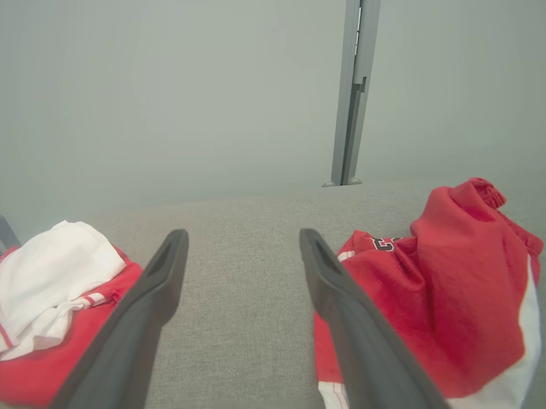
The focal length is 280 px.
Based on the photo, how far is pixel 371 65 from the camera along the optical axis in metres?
0.67

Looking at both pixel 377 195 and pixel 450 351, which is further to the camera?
pixel 377 195

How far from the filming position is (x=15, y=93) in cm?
57.9

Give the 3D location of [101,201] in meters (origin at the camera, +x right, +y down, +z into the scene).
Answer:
(-0.475, -0.008, 0.736)

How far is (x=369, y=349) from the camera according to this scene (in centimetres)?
6.1

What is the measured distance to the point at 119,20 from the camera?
1.811ft

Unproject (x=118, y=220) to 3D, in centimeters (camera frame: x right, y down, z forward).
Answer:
(-24.1, 2.4, 41.8)

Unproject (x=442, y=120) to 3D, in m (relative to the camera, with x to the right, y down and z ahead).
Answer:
(0.436, -0.216, 0.758)

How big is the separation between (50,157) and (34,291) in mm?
583

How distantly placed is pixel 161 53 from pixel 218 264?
0.52 m

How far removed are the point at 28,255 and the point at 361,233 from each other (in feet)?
1.11

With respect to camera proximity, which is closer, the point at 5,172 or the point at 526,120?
the point at 5,172

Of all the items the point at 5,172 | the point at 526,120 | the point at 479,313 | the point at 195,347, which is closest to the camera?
the point at 479,313

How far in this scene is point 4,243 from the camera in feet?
2.51

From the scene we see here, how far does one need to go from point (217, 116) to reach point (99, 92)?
27.2 centimetres

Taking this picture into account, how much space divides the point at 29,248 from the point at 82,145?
500 mm

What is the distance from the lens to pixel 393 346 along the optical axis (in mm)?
62

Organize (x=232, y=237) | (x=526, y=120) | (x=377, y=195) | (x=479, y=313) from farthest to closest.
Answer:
(x=526, y=120), (x=377, y=195), (x=232, y=237), (x=479, y=313)

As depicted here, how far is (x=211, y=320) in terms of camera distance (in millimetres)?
244

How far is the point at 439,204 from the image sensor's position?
259 mm

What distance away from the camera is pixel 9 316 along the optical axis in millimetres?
210

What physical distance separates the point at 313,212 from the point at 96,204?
0.64 m

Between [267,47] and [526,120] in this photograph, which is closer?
[267,47]
